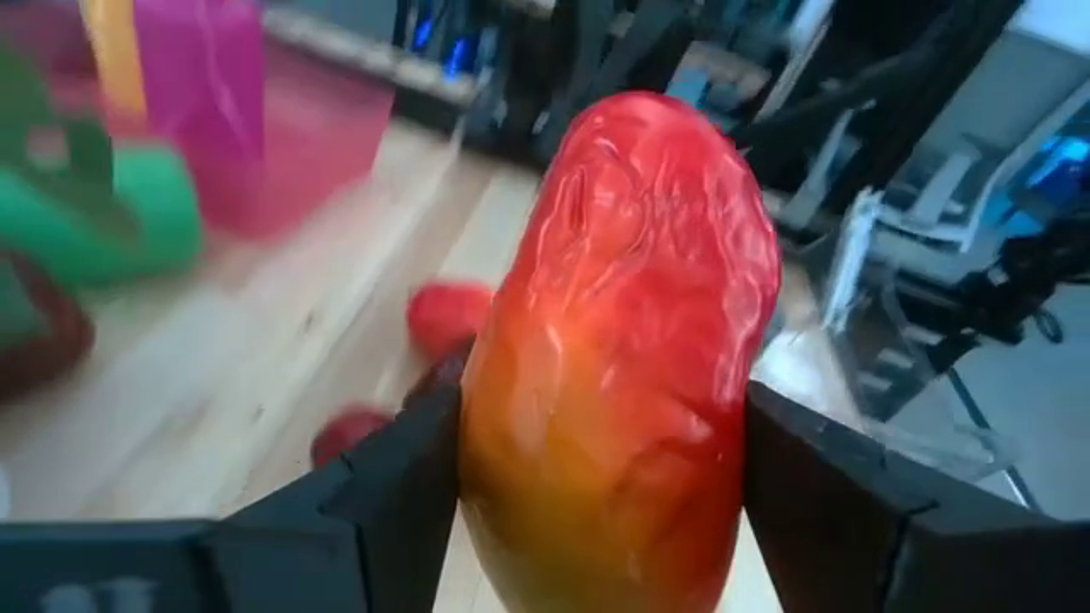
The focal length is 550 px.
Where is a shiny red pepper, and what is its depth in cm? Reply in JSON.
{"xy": [615, 349], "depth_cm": 8.7}
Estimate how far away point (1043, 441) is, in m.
2.09
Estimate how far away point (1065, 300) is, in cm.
61.2
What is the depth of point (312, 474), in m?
0.07
